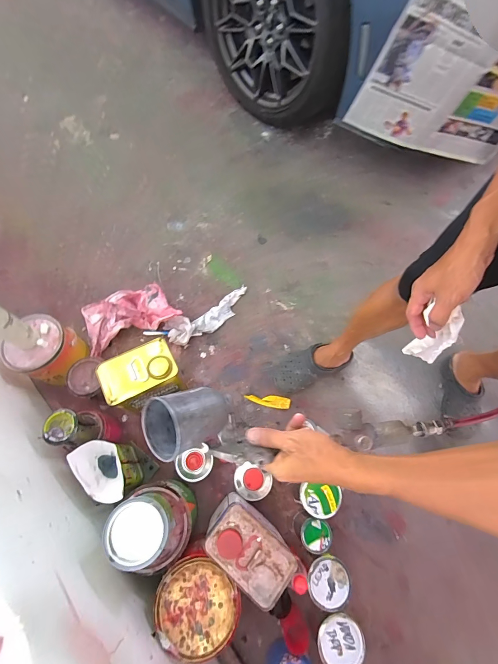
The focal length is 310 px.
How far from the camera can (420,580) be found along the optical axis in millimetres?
789

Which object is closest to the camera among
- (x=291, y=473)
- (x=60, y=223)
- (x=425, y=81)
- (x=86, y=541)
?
(x=291, y=473)

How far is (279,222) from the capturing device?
1.213m

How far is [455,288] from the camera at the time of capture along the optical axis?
0.422m

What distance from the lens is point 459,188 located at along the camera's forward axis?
1.391 meters

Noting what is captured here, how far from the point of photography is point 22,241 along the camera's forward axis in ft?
3.852

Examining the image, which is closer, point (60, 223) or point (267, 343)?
point (267, 343)

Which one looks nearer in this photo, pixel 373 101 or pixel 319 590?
pixel 319 590

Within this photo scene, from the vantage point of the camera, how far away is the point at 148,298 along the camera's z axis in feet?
3.203

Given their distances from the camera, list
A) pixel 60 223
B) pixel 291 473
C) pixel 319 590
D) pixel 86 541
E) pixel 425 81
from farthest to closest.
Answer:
pixel 60 223, pixel 425 81, pixel 319 590, pixel 86 541, pixel 291 473

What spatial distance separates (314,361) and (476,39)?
40.00 inches

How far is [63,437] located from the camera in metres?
0.677

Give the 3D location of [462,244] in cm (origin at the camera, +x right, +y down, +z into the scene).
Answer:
(29.0, -11.9, 41.6)

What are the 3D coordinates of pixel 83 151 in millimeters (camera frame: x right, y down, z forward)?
(-727, -795, 1348)

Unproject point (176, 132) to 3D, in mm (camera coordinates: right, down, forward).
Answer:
(-335, -915, 1404)

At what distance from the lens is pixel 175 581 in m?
0.613

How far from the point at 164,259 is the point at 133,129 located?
772 millimetres

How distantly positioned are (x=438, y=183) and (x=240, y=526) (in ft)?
5.204

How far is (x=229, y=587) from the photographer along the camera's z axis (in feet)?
2.033

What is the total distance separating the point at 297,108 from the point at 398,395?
1.163 meters

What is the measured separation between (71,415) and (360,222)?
120.9cm

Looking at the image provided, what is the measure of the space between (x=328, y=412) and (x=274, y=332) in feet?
1.015

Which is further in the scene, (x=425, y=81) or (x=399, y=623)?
(x=425, y=81)
